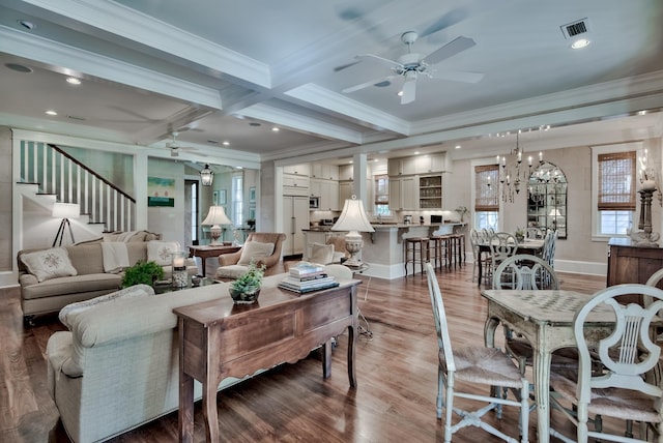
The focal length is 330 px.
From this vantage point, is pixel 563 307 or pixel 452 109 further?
pixel 452 109

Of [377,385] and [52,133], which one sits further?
[52,133]

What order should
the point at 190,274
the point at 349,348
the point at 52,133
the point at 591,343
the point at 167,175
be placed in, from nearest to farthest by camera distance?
the point at 591,343, the point at 349,348, the point at 190,274, the point at 52,133, the point at 167,175

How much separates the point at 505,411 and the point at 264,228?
294 inches

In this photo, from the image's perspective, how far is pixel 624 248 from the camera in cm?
398

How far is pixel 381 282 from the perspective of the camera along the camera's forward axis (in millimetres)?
6070

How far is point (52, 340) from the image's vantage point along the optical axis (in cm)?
211

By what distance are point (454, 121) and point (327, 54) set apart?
122 inches

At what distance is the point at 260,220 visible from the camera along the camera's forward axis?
29.7 ft

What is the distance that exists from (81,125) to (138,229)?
216cm

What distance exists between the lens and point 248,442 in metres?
1.83

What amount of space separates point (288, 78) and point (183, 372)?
291 cm

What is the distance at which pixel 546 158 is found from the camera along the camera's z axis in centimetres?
731

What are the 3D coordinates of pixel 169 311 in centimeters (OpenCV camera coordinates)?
(-90, 50, 182)

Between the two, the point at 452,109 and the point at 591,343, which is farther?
the point at 452,109

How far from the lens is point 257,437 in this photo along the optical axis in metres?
1.88

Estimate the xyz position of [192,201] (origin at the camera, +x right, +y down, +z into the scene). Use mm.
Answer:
(-4877, -707, 11523)

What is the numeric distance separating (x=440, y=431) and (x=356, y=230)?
1.90m

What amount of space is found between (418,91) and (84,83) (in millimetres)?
4211

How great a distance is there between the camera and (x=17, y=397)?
225 cm

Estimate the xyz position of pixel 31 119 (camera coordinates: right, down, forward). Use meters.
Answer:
(-5.10, -1.73, 5.59)

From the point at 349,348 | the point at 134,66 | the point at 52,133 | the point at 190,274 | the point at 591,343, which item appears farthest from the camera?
the point at 52,133

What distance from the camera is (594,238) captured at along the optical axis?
22.3 feet
